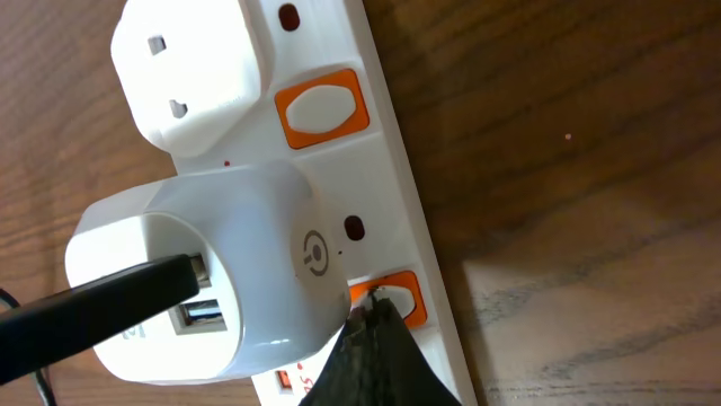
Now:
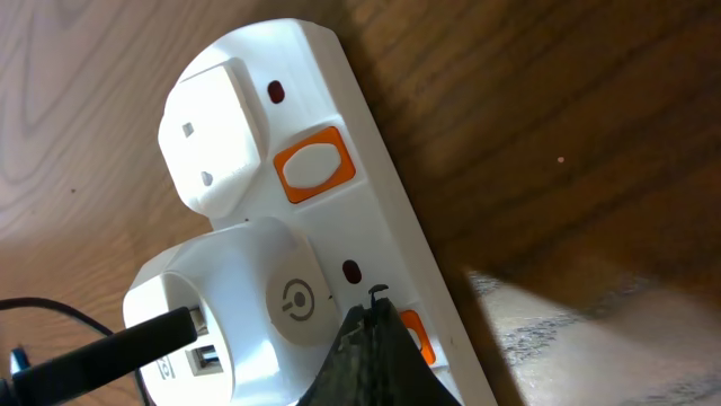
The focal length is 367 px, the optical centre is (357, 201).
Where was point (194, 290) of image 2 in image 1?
[196, 235]
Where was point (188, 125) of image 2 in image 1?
[157, 40]
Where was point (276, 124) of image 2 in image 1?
[285, 56]
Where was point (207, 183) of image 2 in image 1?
[178, 114]
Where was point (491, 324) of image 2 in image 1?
[471, 286]
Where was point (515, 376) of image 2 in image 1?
[485, 334]
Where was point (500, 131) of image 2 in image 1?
[515, 102]
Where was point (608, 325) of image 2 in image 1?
[580, 290]
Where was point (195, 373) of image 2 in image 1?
[178, 332]
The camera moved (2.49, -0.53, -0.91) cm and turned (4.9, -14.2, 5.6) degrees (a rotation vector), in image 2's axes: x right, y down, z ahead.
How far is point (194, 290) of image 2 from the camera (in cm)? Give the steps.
Same point in image 1: (196, 235)
Lens distortion: small
With the camera's turn undone = (196, 235) rotated by (-4.9, 14.2, -5.6) degrees = (299, 274)
Parallax in x = 299 - 194 = 105 px
Pixels from centre = 299 - 357 = -58 px
Depth = (focal length × move right - pixels from centre × move ahead) / parallax = (367 × 2.49 - (-58) × (-0.91)) / 105 = (913.83 - 52.78) / 105 = 861.05 / 105 = 8.2 cm
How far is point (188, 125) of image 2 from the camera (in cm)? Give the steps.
Same point in image 1: (157, 40)
Lens distortion: small
With the camera's turn undone = (157, 40) rotated by (-4.9, 14.2, -5.6) degrees = (256, 103)
Parallax in x = 256 - 188 = 68 px
Pixels from centre = 256 - 357 = -101 px
Depth = (focal length × move right - pixels from centre × move ahead) / parallax = (367 × 2.49 - (-101) × (-0.91)) / 68 = (913.83 - 91.91) / 68 = 821.92 / 68 = 12.1 cm
